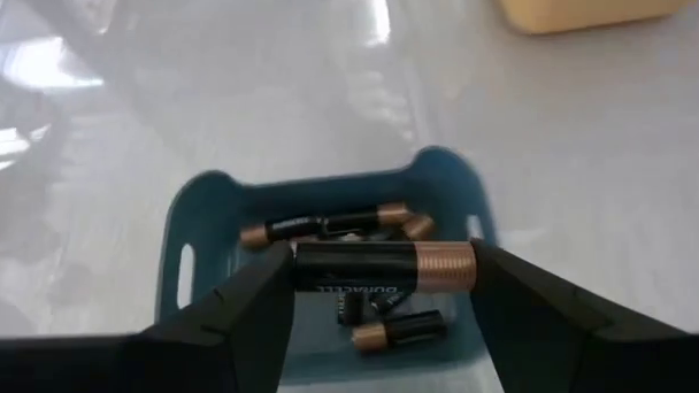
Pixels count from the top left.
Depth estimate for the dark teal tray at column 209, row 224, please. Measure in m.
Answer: 0.207
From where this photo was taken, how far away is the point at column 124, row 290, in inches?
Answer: 9.1
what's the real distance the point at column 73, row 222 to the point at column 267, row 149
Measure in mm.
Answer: 143
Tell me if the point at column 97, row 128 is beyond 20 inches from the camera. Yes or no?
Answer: No.
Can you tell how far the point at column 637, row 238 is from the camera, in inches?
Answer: 8.8
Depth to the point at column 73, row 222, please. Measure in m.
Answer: 0.253
